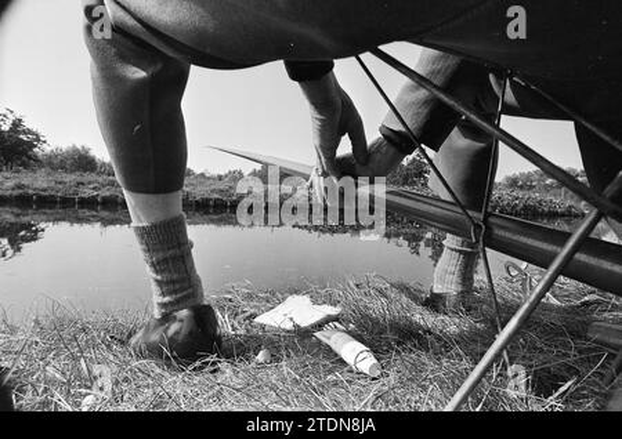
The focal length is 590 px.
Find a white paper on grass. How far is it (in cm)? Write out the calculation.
Location: (297, 314)
Opposite edges: (255, 319), (340, 311)
Span in pixels = √((340 − 255)² + (319 − 311)²) = 85 px
Actual span ≈ 18.8 cm
Depth = focal length × actual span ÷ span in pixels = 590 × 18.8 ÷ 85 = 130.5 cm
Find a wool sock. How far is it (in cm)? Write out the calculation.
Location: (170, 265)
Opposite edges: (159, 222), (180, 309)
Span in pixels = √((180 − 159)² + (309 − 222)²) = 89 px
Actual span ≈ 15.6 cm
Depth = focal length × actual span ÷ span in pixels = 590 × 15.6 ÷ 89 = 103.4 cm
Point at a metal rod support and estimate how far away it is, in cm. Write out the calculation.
Location: (524, 311)
Opposite edges: (449, 410), (599, 211)
Span in pixels = √((599 − 449)² + (410 − 211)²) = 249 px
Actual span ≈ 27.8 cm
Depth = focal length × actual span ÷ span in pixels = 590 × 27.8 ÷ 249 = 65.9 cm
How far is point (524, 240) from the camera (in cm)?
81.2
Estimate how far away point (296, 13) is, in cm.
58.5
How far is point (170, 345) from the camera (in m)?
0.983
